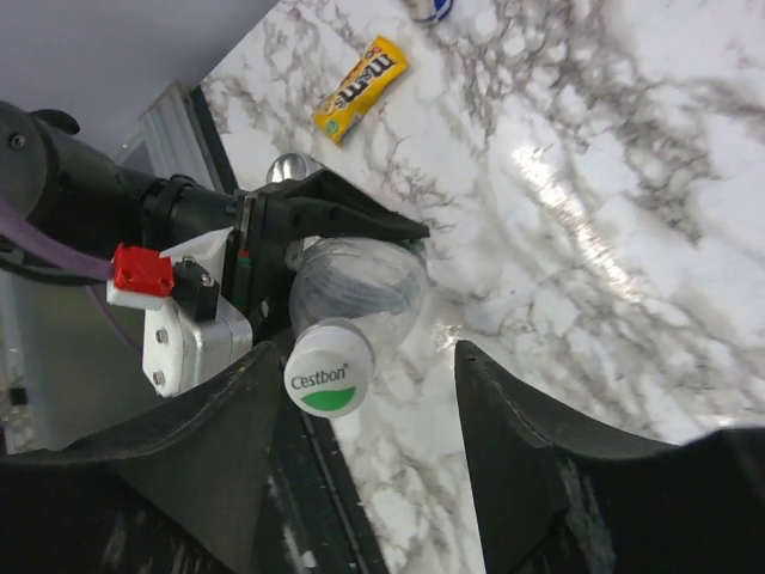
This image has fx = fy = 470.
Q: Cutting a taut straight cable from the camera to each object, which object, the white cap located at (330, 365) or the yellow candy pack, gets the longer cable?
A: The yellow candy pack
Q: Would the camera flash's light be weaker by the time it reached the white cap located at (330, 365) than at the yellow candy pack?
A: No
